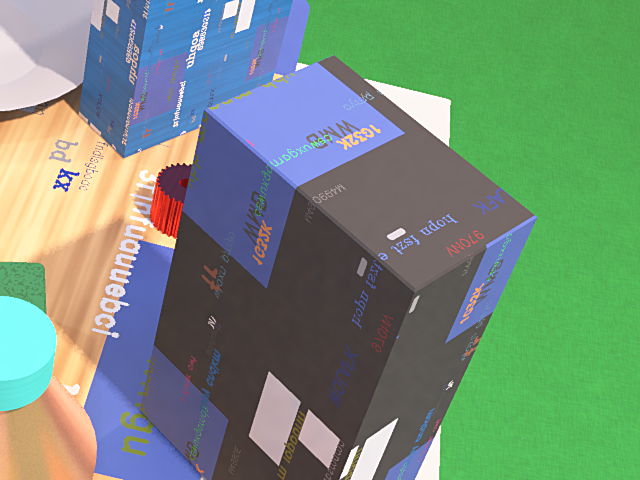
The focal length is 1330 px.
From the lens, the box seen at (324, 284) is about 17 inches away.
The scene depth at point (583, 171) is 70 inches.
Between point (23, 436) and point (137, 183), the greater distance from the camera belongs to point (137, 183).
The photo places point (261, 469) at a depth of 20 inches.
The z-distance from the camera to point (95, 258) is 24 inches.
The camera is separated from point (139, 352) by 23 inches.
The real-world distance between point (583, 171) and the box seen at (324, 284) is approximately 55 inches.
